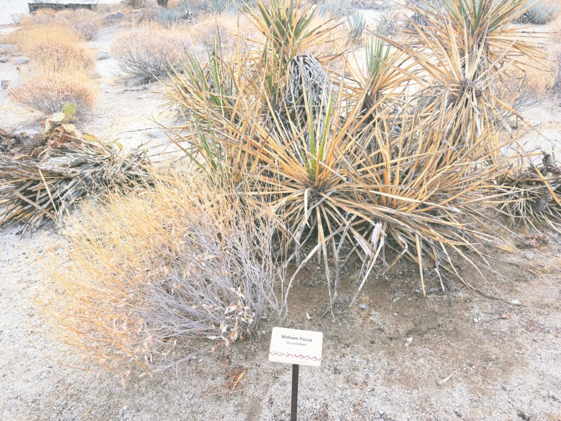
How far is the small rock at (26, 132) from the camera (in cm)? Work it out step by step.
Opposite edges: (16, 132), (39, 132)
Physical span ≈ 30.7 cm
Span in the image = 39 - 16 = 23 px
Focal length ≈ 380 px
Distance = focal length × physical span / span in the image = 380 × 30.7 / 23 = 507.2 cm
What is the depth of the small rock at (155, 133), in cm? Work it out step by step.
Opposite edges: (144, 133), (163, 133)
Physical span ≈ 23.1 cm
Span in the image = 163 - 144 = 19 px
Distance = focal length × physical span / span in the image = 380 × 23.1 / 19 = 462.0 cm
